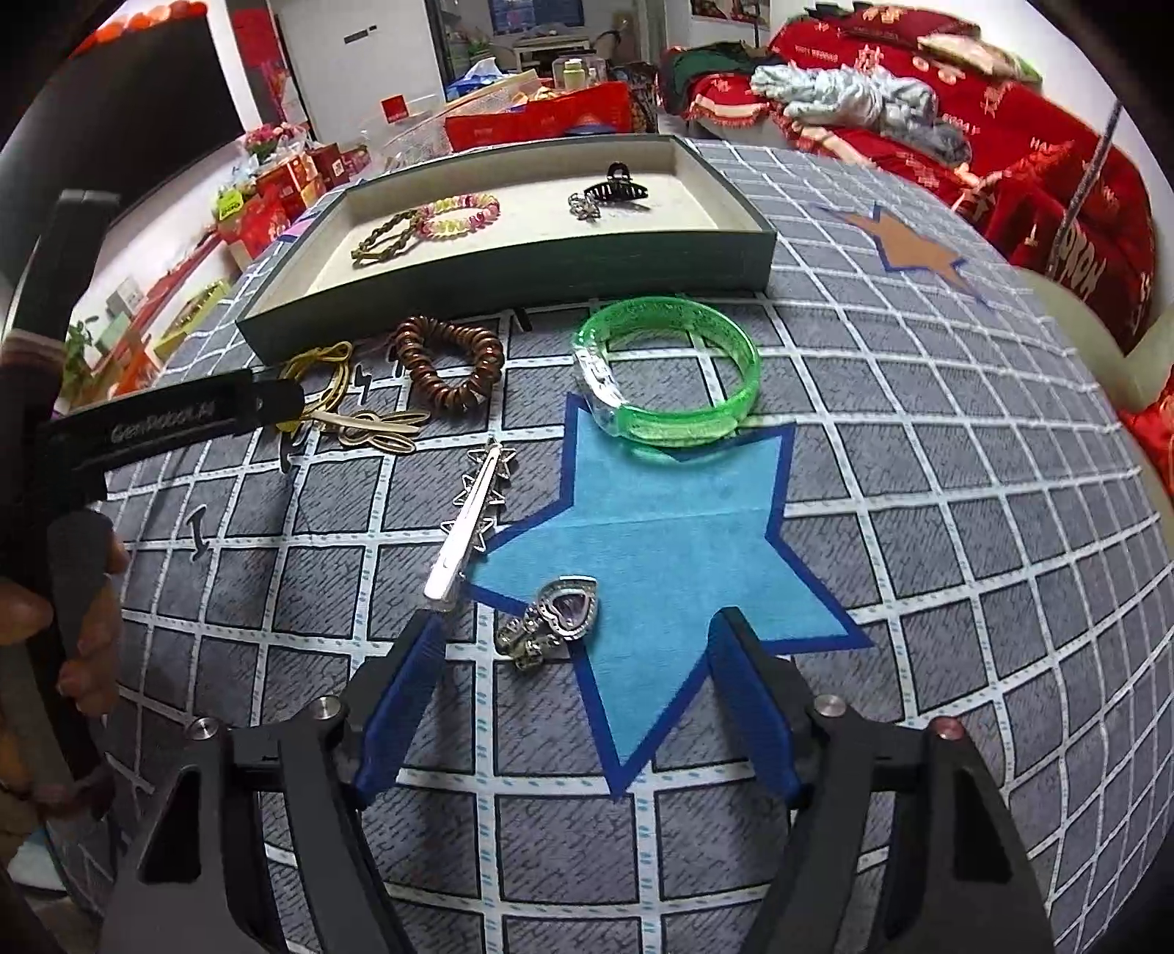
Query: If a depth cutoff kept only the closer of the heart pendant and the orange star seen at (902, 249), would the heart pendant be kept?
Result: yes
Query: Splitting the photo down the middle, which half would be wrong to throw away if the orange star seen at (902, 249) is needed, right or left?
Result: right
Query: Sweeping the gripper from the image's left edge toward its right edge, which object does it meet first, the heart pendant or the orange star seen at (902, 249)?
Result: the heart pendant
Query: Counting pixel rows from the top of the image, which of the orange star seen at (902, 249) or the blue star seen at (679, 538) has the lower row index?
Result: the orange star
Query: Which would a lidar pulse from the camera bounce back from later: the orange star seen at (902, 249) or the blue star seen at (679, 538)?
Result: the orange star
